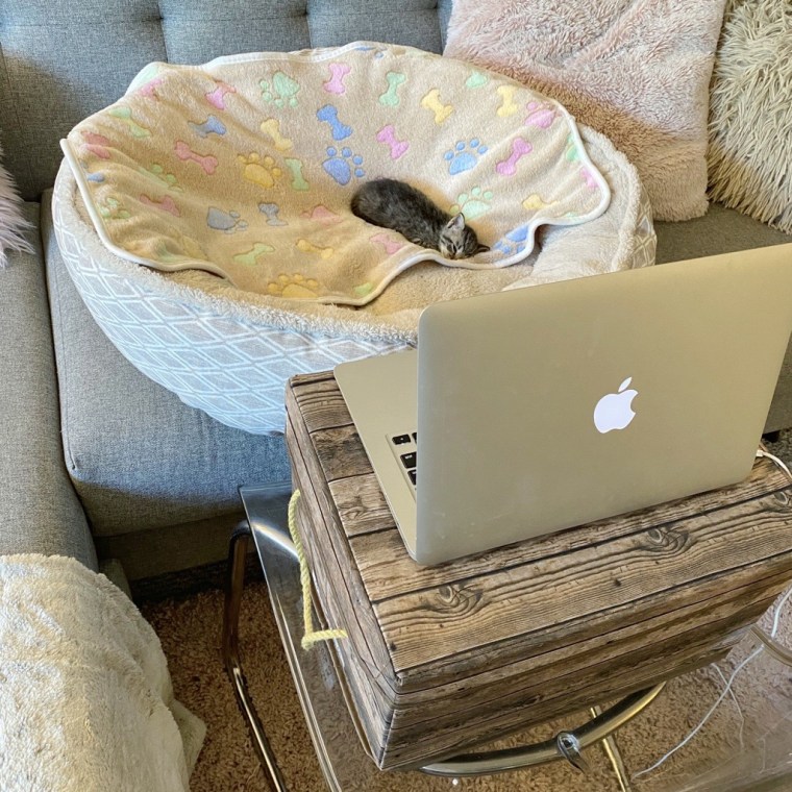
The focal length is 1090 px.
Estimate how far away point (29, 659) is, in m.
1.015
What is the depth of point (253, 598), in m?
1.453
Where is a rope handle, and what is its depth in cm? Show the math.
Position in the image: (306, 586)
Endpoints: (292, 494), (317, 642)
Apparent size = √((317 - 292)² + (642 - 494)²) = 150 px
Actual size ≈ 13.8 cm
Depth = focal length · actual size / apparent size = 1090 · 13.8 / 150 = 100.3 cm
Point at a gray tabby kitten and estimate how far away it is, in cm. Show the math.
Position in the image: (415, 218)
Endpoints: (357, 190), (488, 249)
Apparent size = √((488 - 357)² + (249 - 190)²) = 144 px
Actual size ≈ 20.1 cm
Depth = focal length · actual size / apparent size = 1090 · 20.1 / 144 = 152.1 cm
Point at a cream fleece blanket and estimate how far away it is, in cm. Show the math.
Position in the image: (308, 158)
Endpoints: (75, 175), (588, 158)
Apparent size = √((588 - 75)² + (175 - 158)²) = 513 px
Actual size ≈ 69.7 cm
Depth = focal length · actual size / apparent size = 1090 · 69.7 / 513 = 148.1 cm
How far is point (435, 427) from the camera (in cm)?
83.3
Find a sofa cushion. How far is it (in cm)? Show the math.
Position in the image: (139, 428)
Endpoints: (42, 206), (214, 516)
Apparent size = √((214 - 42)² + (516 - 206)²) = 355 px
Actual size ≈ 40.5 cm
Depth = focal length · actual size / apparent size = 1090 · 40.5 / 355 = 124.4 cm
